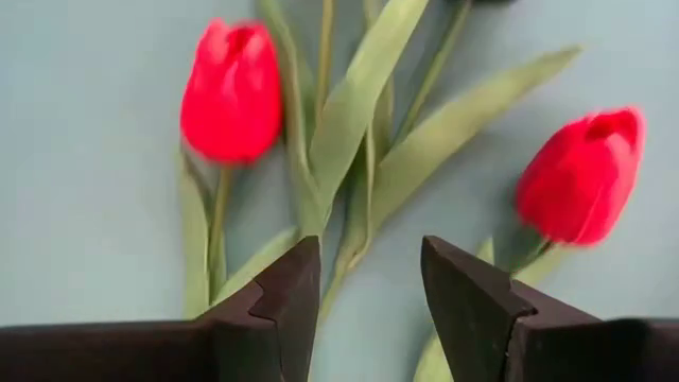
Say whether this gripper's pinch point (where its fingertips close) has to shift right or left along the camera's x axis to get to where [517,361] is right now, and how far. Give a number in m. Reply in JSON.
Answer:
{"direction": "right", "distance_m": 0.019}

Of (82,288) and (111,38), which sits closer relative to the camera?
(111,38)

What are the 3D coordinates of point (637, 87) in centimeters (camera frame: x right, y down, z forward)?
(11.0, -3.9, 13.0)

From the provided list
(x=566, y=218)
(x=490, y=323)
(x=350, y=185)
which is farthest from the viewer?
(x=350, y=185)

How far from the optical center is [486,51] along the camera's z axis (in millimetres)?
129

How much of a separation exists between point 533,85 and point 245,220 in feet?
0.398

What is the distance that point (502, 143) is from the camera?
0.135 m

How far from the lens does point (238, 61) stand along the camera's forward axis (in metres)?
0.107

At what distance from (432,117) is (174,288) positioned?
0.131 meters

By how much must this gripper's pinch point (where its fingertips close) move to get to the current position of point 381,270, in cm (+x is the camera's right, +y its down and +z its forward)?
(0.4, 1.5, 3.8)

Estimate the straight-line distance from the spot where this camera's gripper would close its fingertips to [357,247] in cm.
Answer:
3.4

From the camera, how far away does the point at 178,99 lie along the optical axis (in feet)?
0.446

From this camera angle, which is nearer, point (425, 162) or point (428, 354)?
point (425, 162)

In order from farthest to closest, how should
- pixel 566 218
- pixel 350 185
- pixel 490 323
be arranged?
1. pixel 350 185
2. pixel 566 218
3. pixel 490 323

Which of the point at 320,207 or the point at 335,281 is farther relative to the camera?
the point at 335,281

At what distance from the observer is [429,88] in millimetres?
129

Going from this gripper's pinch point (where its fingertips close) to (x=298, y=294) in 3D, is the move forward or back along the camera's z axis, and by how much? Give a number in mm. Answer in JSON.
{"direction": "back", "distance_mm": 39}

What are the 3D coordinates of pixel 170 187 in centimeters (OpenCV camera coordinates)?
(-7.3, -0.1, 14.3)

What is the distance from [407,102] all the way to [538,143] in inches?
2.13

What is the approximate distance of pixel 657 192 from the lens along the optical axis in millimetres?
137

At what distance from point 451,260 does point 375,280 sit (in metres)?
0.068

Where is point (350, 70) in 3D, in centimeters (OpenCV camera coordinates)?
(0.1, -3.8, 10.9)

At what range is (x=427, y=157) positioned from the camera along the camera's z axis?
0.128 m

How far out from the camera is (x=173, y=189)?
14.3 centimetres

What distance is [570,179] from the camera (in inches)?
4.19

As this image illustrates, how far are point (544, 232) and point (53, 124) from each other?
0.194 m

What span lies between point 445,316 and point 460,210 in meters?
0.062
